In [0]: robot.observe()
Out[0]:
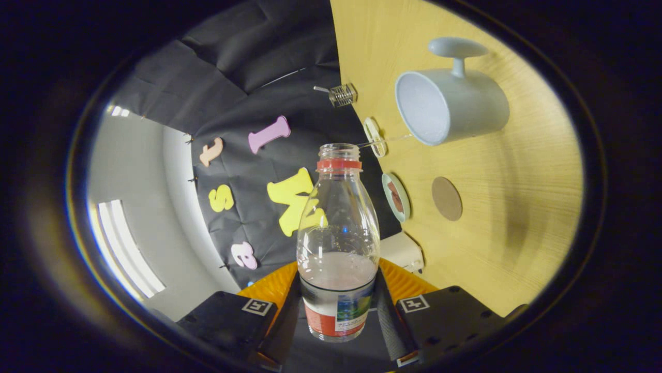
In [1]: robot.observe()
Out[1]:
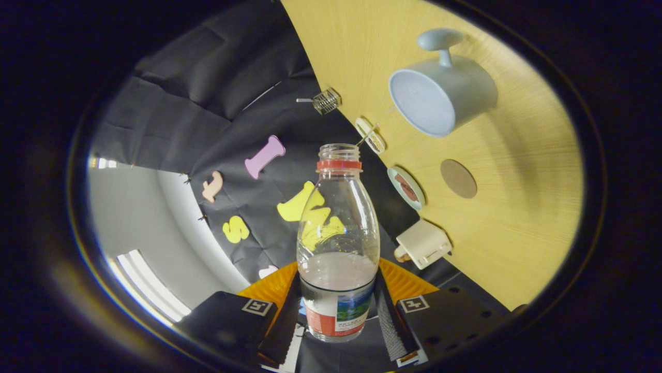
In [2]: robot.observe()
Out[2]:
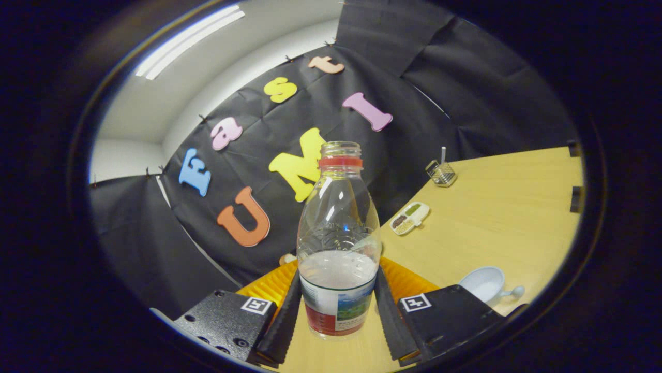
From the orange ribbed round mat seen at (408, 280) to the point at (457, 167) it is 28.4 inches.
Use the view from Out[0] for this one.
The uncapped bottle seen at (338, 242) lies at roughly 3.8 inches from the camera.
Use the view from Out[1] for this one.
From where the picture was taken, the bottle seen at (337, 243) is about 3.8 inches away.
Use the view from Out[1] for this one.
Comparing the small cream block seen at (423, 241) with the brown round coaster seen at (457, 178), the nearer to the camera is the brown round coaster.
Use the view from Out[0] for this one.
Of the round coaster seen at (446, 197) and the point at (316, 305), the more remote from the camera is the round coaster seen at (446, 197).
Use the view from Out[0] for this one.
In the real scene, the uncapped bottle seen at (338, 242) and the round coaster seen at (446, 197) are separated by 12.5 inches, point to point.
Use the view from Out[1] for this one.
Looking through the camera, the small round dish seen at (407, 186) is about 21.7 inches away.
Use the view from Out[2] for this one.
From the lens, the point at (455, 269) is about 9.1 inches away.
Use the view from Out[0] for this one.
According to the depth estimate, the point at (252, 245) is 38.9 inches from the camera.
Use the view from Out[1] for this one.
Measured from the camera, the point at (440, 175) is 12.6 inches away.
